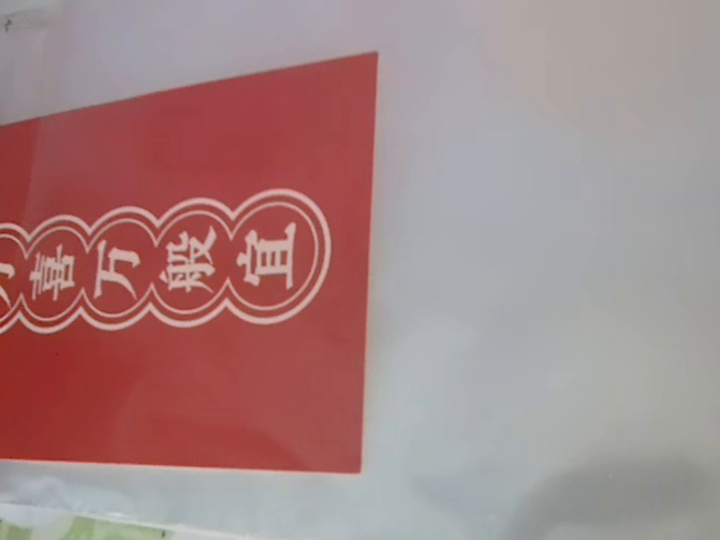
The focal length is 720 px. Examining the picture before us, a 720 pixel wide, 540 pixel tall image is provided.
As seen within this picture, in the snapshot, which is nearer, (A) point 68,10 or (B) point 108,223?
(B) point 108,223

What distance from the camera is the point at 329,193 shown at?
181 mm

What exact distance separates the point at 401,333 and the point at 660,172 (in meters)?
0.064

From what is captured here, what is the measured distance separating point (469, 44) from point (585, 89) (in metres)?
0.031

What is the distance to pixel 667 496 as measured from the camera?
0.137 meters

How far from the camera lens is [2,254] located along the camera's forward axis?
8.41 inches

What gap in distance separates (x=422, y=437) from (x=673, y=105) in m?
0.086

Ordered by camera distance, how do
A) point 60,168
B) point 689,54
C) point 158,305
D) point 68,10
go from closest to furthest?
point 689,54 → point 158,305 → point 60,168 → point 68,10

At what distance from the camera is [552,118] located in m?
0.169

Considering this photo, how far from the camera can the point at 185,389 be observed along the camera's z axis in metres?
0.181

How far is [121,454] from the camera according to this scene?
18.3cm

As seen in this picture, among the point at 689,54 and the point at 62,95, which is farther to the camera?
the point at 62,95

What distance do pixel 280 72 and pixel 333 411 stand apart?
0.086m

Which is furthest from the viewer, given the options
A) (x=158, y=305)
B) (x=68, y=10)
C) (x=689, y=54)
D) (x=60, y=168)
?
(x=68, y=10)

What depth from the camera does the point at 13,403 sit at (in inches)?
7.82

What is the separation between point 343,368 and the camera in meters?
0.167

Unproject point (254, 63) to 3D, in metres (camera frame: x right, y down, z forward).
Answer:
(-0.029, -0.052, 0.207)

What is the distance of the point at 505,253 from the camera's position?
0.165 m

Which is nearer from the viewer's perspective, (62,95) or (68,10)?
(62,95)

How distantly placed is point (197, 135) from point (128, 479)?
0.087 meters

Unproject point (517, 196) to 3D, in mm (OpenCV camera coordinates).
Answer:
(36, -14, 167)

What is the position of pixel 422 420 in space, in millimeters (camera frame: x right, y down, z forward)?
(14, 33, 162)
